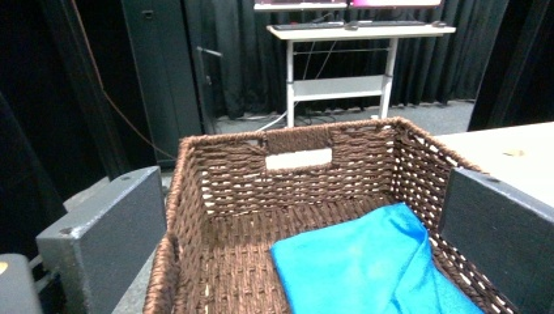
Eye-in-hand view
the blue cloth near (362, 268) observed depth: 27.3 centimeters
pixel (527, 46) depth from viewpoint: 134.9 centimeters
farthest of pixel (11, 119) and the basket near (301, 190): pixel (11, 119)
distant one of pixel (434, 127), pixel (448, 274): pixel (434, 127)
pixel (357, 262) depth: 27.9 centimeters
